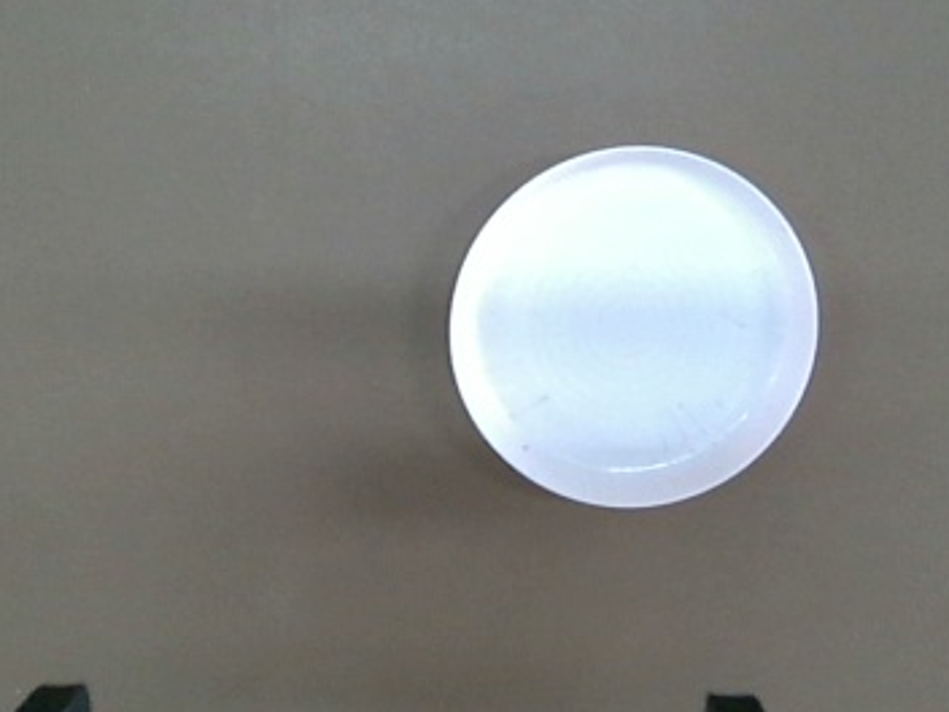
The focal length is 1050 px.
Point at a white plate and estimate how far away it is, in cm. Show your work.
Location: (634, 306)
Opposite edges: (451, 326), (815, 326)
Size in pixels = 815 − 451 = 364 px
True size ≈ 18.4 cm
Depth = focal length × true size / size in pixels = 1050 × 18.4 / 364 = 53.1 cm
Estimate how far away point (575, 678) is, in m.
0.582
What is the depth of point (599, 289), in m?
0.536
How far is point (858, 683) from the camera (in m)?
0.581
